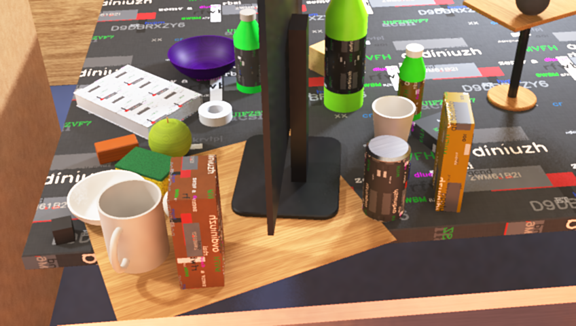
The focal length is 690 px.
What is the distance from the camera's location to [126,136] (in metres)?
1.22

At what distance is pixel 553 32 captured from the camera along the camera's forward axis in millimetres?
1585

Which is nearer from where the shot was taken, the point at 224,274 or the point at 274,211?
the point at 274,211

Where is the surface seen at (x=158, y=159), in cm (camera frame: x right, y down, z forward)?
(-21.4, -0.6, 114.5)

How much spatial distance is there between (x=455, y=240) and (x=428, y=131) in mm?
876

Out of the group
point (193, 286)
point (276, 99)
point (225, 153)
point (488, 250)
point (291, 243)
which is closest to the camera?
point (276, 99)

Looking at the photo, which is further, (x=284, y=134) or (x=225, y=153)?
(x=225, y=153)

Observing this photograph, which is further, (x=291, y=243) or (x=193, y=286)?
(x=291, y=243)

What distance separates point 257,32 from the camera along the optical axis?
132.2 cm

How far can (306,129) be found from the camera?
1068mm

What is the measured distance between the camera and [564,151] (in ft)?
3.96

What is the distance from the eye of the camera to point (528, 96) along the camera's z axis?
52.80 inches

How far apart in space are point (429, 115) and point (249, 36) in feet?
1.21

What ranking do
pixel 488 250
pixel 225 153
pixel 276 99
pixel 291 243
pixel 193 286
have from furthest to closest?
pixel 488 250
pixel 225 153
pixel 291 243
pixel 193 286
pixel 276 99

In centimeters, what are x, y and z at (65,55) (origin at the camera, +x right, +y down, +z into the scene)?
(-86.9, -42.0, 270.1)

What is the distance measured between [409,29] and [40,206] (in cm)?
92.7

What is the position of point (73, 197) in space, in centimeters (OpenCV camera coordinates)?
(-33.7, 5.4, 108.4)

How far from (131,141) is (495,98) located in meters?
0.69

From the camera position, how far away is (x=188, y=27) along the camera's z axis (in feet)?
5.37

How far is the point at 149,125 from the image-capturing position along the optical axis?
1.24m

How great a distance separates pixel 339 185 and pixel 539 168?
0.34 metres

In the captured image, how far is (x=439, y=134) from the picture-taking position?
107.9cm

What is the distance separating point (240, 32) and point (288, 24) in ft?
1.16
